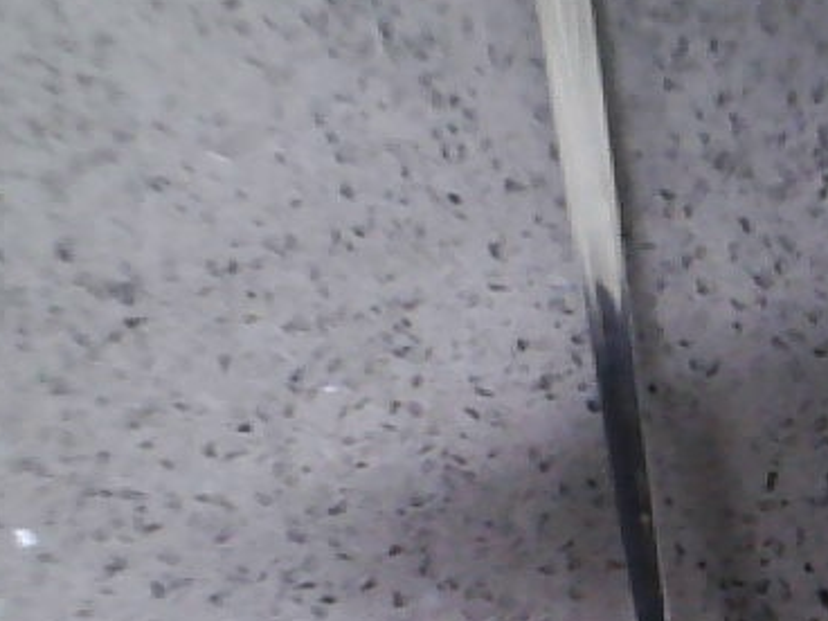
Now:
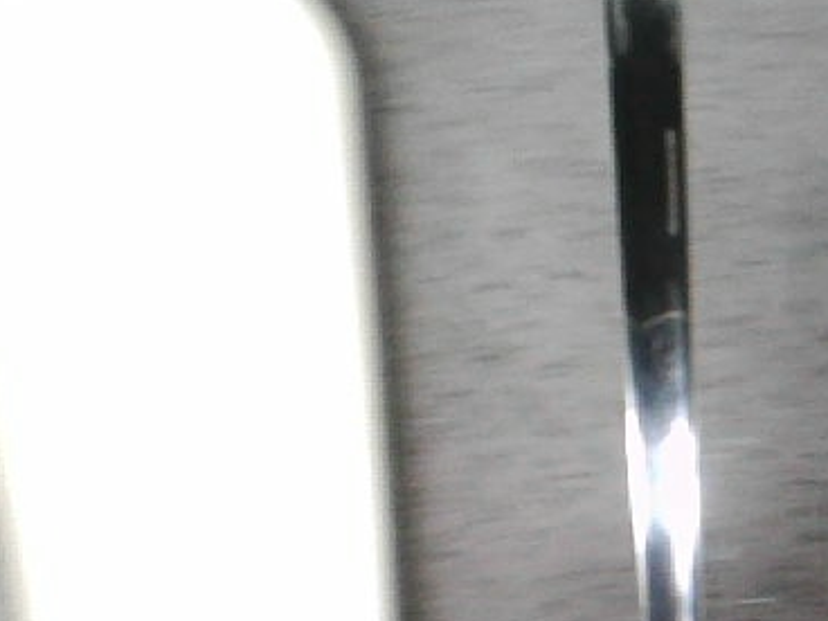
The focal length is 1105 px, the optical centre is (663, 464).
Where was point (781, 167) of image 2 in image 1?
out of view
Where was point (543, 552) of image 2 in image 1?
out of view
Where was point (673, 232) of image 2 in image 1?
moved
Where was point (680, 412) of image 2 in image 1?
moved
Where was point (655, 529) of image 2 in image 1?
moved
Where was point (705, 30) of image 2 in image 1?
out of view
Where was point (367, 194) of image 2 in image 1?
out of view
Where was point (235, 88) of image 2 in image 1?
out of view
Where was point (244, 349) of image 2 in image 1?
out of view
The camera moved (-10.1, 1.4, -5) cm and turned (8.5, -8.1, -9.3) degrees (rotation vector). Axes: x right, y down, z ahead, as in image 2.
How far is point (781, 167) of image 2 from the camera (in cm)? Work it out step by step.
In image 1: out of view, so can't triangulate
Estimated depth ~ 23.9 cm
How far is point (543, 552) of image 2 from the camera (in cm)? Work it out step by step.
In image 1: out of view, so can't triangulate
Estimated depth ~ 23.4 cm
